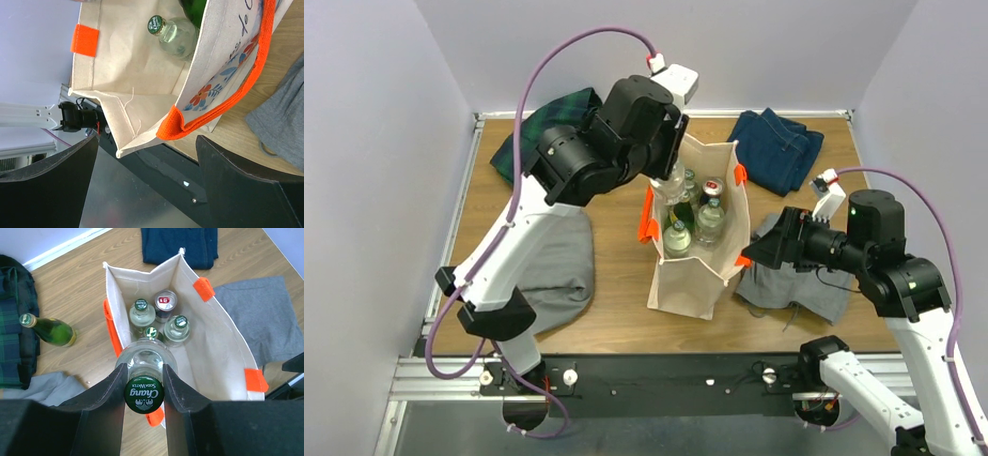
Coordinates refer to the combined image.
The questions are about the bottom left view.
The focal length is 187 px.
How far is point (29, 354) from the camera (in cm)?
52.1
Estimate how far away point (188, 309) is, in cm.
45.6
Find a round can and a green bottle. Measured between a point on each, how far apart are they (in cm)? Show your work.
Round can: at (165, 304), depth ≈ 43.4 cm
Green bottle: at (50, 330), depth ≈ 42.9 cm
Gap across the image ≈ 27.4 cm
Depth gap = 43.4 - 42.9 = 0.5 cm
Total distance = √(gap across the image² + depth gap²) = √(27.4² + 0.5²) = 27.4 cm
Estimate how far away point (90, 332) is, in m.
0.557
